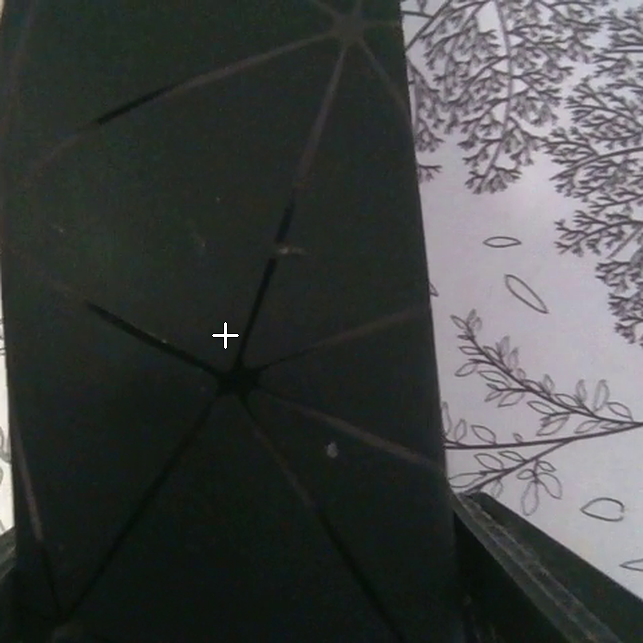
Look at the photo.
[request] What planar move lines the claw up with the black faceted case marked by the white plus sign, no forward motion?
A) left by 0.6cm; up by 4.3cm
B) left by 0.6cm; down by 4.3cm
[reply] A) left by 0.6cm; up by 4.3cm
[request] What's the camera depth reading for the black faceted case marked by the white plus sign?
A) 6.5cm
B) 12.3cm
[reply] A) 6.5cm
